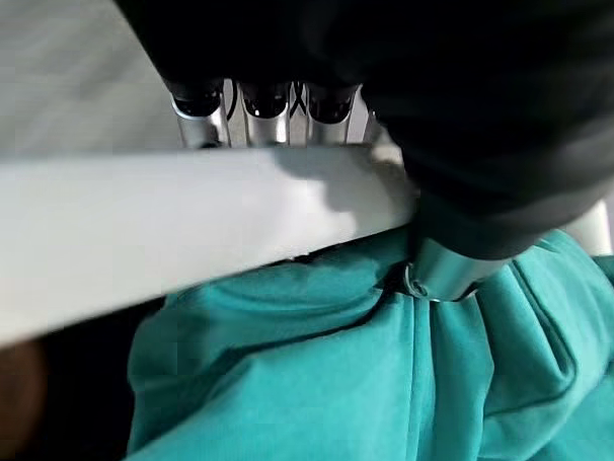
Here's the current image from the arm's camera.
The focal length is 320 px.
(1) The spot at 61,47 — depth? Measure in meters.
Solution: Approximately 0.871 m.
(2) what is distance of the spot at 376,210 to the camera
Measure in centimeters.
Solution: Approximately 9.4 cm.
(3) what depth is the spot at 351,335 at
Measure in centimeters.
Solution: Approximately 9.0 cm.
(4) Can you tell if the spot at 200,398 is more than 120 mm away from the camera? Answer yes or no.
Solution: No.
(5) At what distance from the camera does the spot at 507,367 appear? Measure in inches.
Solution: Approximately 3.9 in.
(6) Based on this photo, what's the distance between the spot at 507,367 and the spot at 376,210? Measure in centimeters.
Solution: Approximately 6.7 cm.
